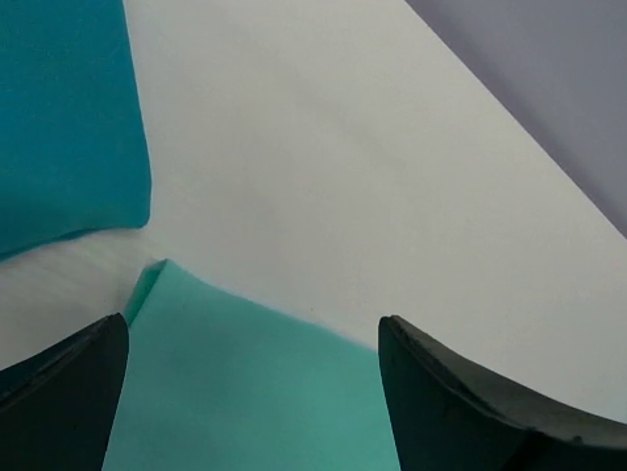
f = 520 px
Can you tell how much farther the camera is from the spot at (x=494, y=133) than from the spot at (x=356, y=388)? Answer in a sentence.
Depth-wise, the spot at (x=494, y=133) exceeds the spot at (x=356, y=388) by 7.3 centimetres.
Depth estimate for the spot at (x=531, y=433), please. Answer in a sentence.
In camera coordinates, the spot at (x=531, y=433) has a depth of 6.8 centimetres.
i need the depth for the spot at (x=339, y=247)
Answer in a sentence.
The distance from the camera to the spot at (x=339, y=247) is 25.0 centimetres.
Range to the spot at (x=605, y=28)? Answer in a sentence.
In camera coordinates, the spot at (x=605, y=28) has a depth of 26.5 centimetres.
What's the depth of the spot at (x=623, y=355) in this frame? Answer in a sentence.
Relative to the camera, the spot at (x=623, y=355) sits at a depth of 38.1 centimetres.
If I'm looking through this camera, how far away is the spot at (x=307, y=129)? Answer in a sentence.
From the viewpoint of this photo, the spot at (x=307, y=129) is 24.5 centimetres away.
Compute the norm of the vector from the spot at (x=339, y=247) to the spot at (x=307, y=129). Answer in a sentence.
The direct distance between the spot at (x=339, y=247) and the spot at (x=307, y=129) works out to 5.7 centimetres.
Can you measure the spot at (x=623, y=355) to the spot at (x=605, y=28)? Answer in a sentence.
In the real scene, the spot at (x=623, y=355) and the spot at (x=605, y=28) are separated by 23.3 centimetres, point to point.
